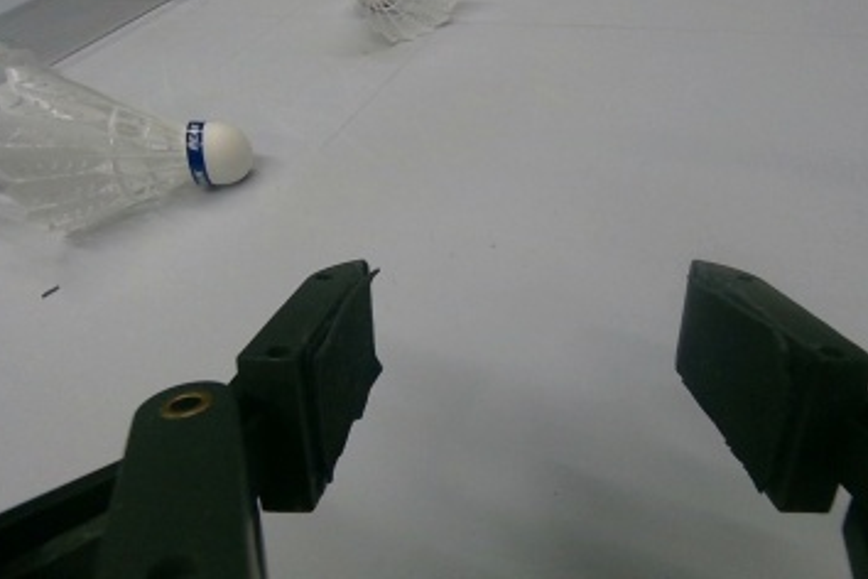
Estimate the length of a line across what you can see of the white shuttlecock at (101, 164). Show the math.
Actual size ~ 4.9 cm
Opposite edges: (82, 226), (120, 104)
Size in the image = sqrt((120 - 82)**2 + (226 - 104)**2) = 128 px
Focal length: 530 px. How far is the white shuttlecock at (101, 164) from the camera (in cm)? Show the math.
Distance = focal length * actual size / size in the image = 530 * 4.9 / 128 = 20.3 cm
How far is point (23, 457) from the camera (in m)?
0.148
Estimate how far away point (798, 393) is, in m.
0.071
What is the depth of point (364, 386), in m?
0.097
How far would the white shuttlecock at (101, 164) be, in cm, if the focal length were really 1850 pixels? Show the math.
Distance = focal length * actual size / size in the image = 1850 * 4.9 / 128 = 70.8 cm
